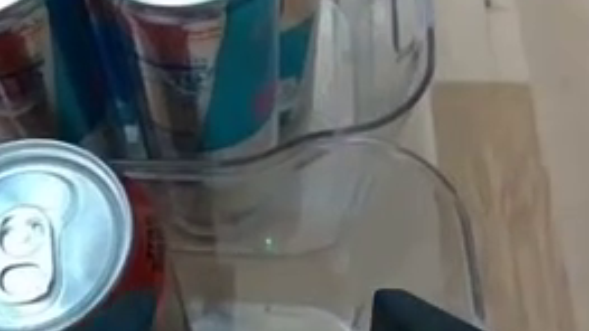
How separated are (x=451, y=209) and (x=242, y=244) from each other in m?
0.090

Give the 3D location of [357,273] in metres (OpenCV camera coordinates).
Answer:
(0.024, 0.045, 0.301)

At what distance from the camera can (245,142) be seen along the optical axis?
0.813ft

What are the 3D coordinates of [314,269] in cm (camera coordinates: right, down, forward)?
(0.7, 4.3, 30.1)

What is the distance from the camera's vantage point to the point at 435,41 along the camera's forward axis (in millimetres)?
365

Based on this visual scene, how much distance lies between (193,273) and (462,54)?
6.60 inches

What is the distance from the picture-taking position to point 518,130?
340 mm

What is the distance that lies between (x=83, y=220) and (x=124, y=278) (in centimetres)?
1.9

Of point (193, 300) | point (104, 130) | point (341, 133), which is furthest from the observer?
point (341, 133)

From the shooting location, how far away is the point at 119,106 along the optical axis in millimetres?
244

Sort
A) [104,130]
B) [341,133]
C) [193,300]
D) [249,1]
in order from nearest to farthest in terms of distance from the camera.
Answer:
[249,1]
[104,130]
[193,300]
[341,133]

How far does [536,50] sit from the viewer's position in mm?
364

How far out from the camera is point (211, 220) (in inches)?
12.17

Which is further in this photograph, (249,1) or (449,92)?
(449,92)

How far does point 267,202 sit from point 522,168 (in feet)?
0.367

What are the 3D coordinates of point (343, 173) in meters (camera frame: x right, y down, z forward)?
(0.020, 0.004, 0.325)

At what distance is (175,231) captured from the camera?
0.307 m

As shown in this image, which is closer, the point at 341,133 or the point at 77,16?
the point at 77,16

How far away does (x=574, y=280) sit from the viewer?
0.997 feet

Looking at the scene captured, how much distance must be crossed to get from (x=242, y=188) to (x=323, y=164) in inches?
1.49

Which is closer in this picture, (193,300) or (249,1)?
(249,1)

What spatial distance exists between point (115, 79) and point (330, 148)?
123mm

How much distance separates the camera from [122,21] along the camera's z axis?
20.1 cm
